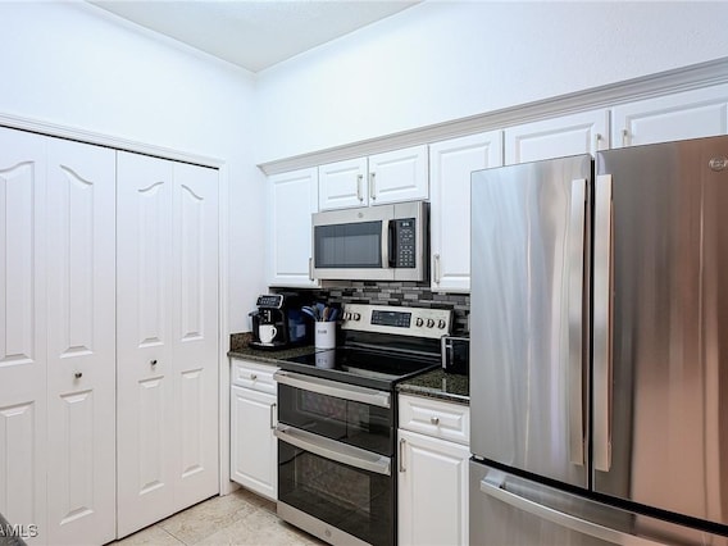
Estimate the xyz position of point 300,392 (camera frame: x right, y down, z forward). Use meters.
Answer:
(-0.33, 0.62, 2.36)

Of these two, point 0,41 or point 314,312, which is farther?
point 314,312

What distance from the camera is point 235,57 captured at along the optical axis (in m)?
2.78

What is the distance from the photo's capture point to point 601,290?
53.3 inches

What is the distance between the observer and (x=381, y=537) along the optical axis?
2.03 meters

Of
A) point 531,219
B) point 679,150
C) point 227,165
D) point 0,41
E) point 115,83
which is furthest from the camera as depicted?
point 227,165

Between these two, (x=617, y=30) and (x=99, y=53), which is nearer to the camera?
(x=617, y=30)

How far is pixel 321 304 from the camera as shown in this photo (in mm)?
3001

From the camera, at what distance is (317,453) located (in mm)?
2234

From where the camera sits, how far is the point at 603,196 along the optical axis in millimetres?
1357

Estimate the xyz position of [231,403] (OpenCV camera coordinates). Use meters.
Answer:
(-0.83, 0.81, 2.84)

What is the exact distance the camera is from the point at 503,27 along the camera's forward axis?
199cm

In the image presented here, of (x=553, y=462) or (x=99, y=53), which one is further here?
(x=99, y=53)

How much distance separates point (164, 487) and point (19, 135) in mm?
1938

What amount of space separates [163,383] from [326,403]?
0.99m

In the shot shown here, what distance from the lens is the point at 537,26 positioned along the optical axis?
1903mm

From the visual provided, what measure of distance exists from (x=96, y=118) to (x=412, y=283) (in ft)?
6.06

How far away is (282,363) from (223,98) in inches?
66.4

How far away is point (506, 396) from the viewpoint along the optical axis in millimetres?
1568

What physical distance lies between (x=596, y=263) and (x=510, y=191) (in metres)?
0.37

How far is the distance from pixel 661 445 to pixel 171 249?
2402 mm

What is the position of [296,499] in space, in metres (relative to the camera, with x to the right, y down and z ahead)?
(-0.35, 1.19, 2.38)

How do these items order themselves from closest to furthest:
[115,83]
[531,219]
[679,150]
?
[679,150], [531,219], [115,83]
